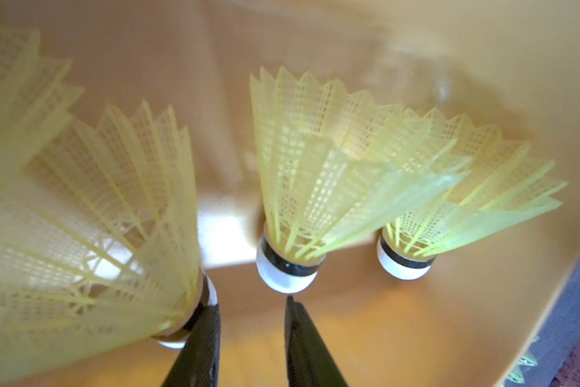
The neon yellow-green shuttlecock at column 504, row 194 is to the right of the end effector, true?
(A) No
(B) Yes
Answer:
(B)
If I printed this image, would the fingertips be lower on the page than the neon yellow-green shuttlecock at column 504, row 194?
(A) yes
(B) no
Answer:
(A)
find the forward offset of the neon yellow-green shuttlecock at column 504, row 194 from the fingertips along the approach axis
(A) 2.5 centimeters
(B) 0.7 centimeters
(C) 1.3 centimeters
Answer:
(A)
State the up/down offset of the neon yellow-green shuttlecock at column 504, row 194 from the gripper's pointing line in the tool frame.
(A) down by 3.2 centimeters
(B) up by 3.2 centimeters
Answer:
(B)
